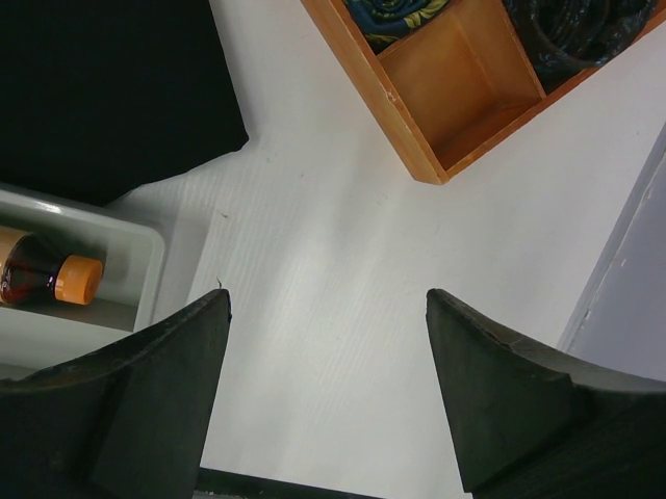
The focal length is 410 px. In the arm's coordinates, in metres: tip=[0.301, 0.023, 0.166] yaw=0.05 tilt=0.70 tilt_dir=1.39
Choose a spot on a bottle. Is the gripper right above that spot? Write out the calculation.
Bottle: at (35, 272)
Spot straight below the gripper: (288, 229)
Error right in the image ≈ -0.150 m
Error up in the image ≈ -0.014 m
Image right, in the arm's axes = (cos(yaw), sin(yaw)) = (cos(0.05), sin(0.05)) = (0.999, 0.050)
Image up, in the arm's axes = (-sin(yaw), cos(yaw)) = (-0.050, 0.999)
Move = error right × image right + error up × image up = -0.150 × (0.999, 0.050) + (-0.014) × (-0.050, 0.999) = (-0.149, -0.021) m
Goal = tip + move = (0.301, 0.023) + (-0.149, -0.021) = (0.152, 0.002) m
Length of the move = √((-0.149)² + (-0.021)²) = 0.150 m
Lined up (within 0.02 m)? 0.150 ≥ 0.02, so no
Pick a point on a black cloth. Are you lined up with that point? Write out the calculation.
Black cloth: at (119, 103)
Spot straight below the gripper: (288, 229)
Error right in the image ≈ -0.099 m
Error up in the image ≈ 0.082 m
Image right, in the arm's axes = (cos(yaw), sin(yaw)) = (cos(0.05), sin(0.05)) = (0.999, 0.050)
Image up, in the arm's axes = (-sin(yaw), cos(yaw)) = (-0.050, 0.999)
Move = error right × image right + error up × image up = -0.099 × (0.999, 0.050) + 0.082 × (-0.050, 0.999) = (-0.103, 0.077) m
Goal = tip + move = (0.301, 0.023) + (-0.103, 0.077) = (0.198, 0.100) m
Length of the move = √((-0.103)² + 0.077²) = 0.129 m
Lined up (within 0.02 m)? 0.129 ≥ 0.02, so no
